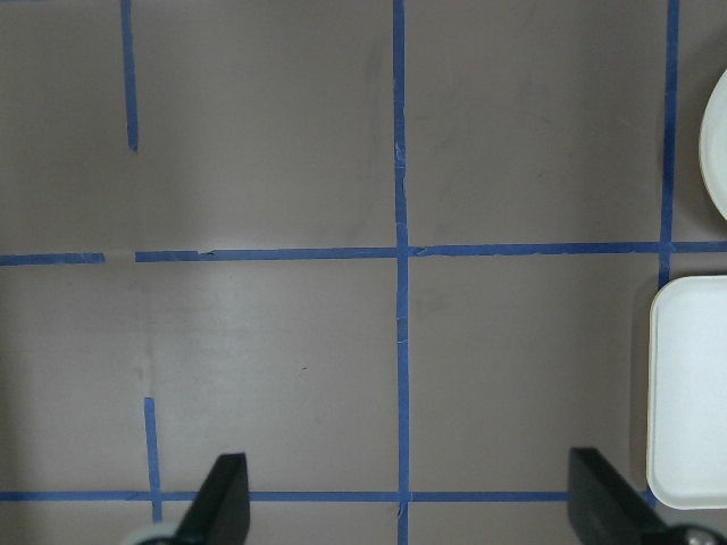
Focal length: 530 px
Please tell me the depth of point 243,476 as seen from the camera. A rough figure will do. approx. 14 centimeters
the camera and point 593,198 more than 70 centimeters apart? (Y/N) N
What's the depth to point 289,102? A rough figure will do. approx. 47 centimeters
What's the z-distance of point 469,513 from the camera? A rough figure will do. approx. 52 centimeters
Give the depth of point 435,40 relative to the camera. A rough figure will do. approx. 46 centimeters
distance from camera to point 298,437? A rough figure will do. approx. 51 centimeters
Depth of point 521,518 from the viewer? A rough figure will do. approx. 51 centimeters
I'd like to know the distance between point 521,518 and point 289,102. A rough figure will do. approx. 45 centimeters
